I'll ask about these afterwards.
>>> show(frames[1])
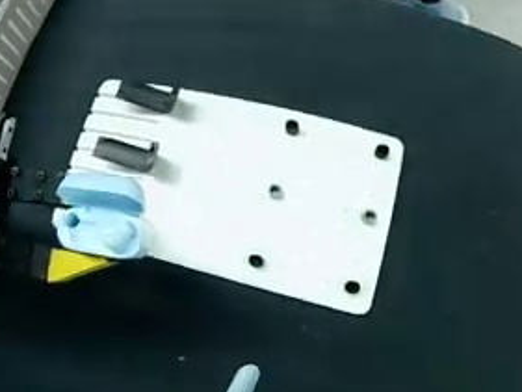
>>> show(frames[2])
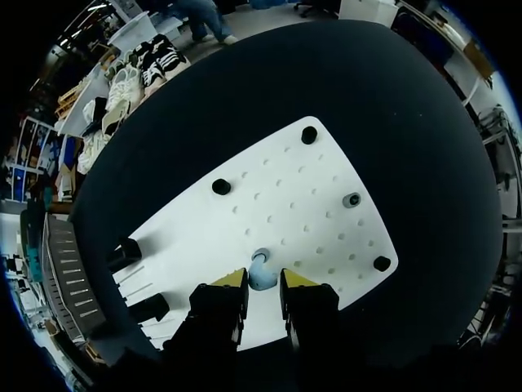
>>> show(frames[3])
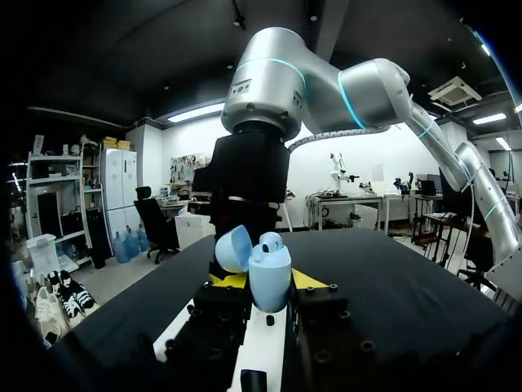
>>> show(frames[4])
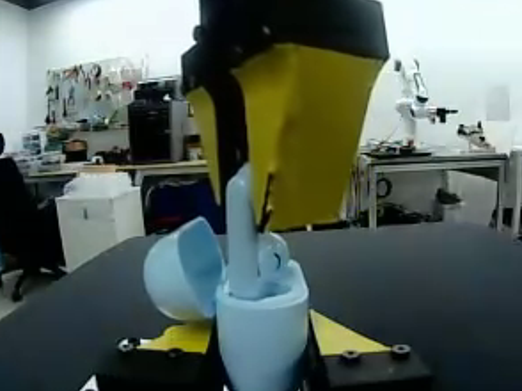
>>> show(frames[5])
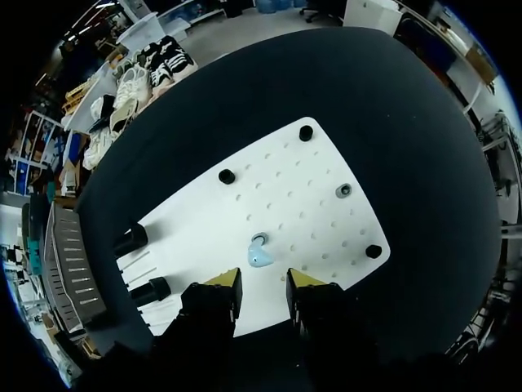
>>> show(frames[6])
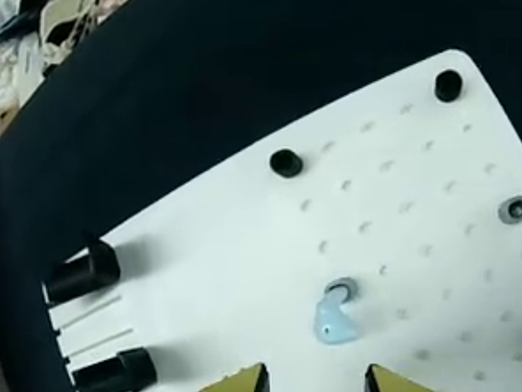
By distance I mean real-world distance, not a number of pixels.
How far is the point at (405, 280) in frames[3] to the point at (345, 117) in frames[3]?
Approximately 31.2 cm.
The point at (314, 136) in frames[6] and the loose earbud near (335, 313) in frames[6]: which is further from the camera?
I think the point at (314, 136) in frames[6].
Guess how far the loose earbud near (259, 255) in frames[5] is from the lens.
10.9 cm from the camera.
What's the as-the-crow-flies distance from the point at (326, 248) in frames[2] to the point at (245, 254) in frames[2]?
Approximately 6.3 cm.
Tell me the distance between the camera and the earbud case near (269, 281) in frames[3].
I'd say 9.0 cm.
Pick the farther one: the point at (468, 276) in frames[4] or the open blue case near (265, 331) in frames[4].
The point at (468, 276) in frames[4] is farther.
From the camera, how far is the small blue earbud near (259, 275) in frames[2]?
Approximately 8.8 cm.
